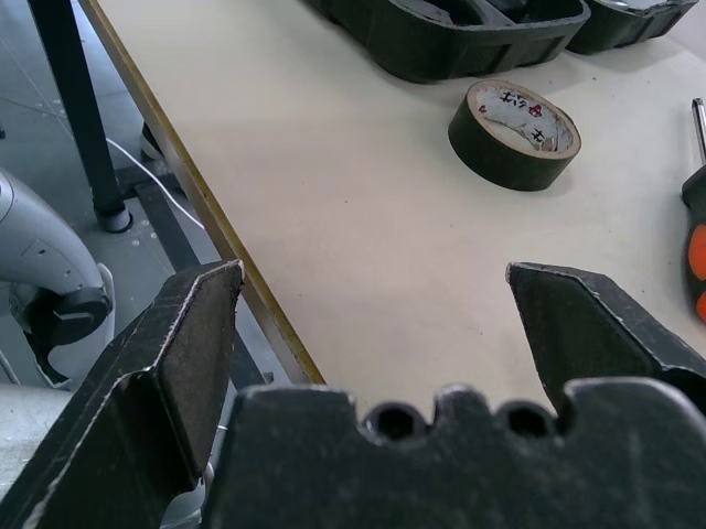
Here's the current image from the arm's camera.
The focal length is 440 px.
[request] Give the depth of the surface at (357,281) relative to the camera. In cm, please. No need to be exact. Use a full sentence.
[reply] The depth at the surface at (357,281) is 14 centimetres.
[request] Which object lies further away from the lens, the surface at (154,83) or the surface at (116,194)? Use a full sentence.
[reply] Comparing the surface at (116,194) and the surface at (154,83), the more distant object is the surface at (116,194).
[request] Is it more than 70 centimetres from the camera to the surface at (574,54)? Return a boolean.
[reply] false
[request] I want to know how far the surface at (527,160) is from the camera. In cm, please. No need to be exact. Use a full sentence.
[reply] The z-distance from the camera to the surface at (527,160) is 18 centimetres.
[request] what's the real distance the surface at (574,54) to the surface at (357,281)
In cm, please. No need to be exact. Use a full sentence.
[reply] Going straight from the surface at (574,54) to the surface at (357,281) covers 26 centimetres.
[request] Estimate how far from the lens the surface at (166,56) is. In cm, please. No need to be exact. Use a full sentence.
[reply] The surface at (166,56) is at a depth of 18 centimetres.
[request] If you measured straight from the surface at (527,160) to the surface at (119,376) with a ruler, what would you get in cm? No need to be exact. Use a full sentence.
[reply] Measured point to point, the surface at (527,160) and the surface at (119,376) are 17 centimetres apart.
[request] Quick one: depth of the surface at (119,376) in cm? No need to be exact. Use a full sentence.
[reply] The surface at (119,376) lies at roughly 6 centimetres from the camera.
